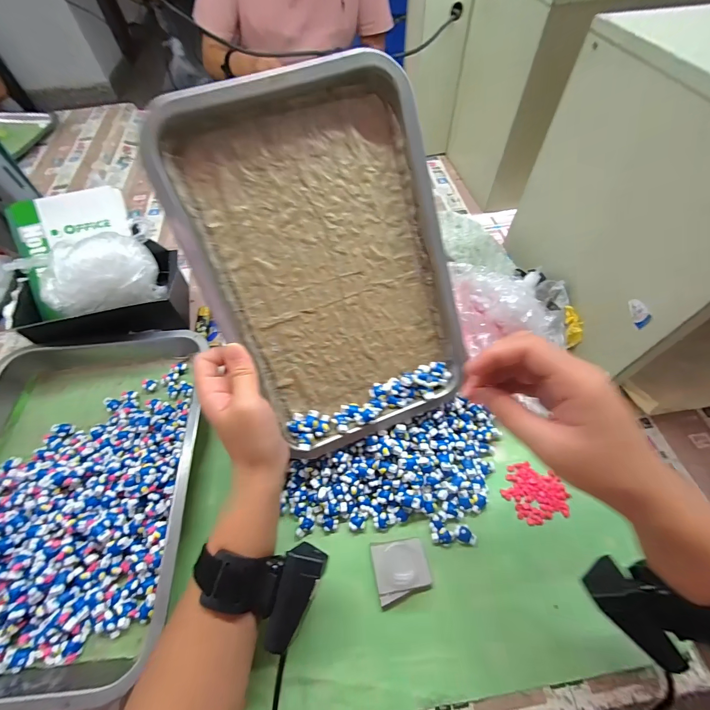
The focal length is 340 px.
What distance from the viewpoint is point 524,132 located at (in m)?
0.509

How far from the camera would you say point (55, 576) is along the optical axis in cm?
30.8

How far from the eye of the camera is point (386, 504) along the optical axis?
0.345 m

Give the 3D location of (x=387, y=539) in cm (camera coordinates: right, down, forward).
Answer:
(3.3, 18.3, 33.3)

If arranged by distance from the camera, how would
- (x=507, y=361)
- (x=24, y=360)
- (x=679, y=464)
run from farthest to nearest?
(x=24, y=360), (x=679, y=464), (x=507, y=361)

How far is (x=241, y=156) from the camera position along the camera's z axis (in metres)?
0.266

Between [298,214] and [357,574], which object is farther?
[357,574]

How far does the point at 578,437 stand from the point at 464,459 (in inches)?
7.12

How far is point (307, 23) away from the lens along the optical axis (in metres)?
0.905

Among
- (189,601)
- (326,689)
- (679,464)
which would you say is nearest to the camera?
(189,601)

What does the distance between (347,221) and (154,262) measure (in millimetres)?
269

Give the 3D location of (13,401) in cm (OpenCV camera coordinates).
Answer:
(-43.1, 5.9, 42.6)

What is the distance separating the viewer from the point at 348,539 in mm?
337

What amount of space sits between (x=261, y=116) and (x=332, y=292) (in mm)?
145

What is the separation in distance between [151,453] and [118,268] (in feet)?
0.715

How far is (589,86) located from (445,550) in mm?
499

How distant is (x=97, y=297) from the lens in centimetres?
40.3

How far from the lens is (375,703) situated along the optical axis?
0.897 ft

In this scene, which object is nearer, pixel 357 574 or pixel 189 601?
pixel 189 601

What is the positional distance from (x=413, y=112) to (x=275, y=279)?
0.576ft

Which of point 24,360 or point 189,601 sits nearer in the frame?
point 189,601

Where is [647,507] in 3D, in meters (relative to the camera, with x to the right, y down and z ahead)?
(0.166, 0.086, 0.191)

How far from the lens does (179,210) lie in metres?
0.251
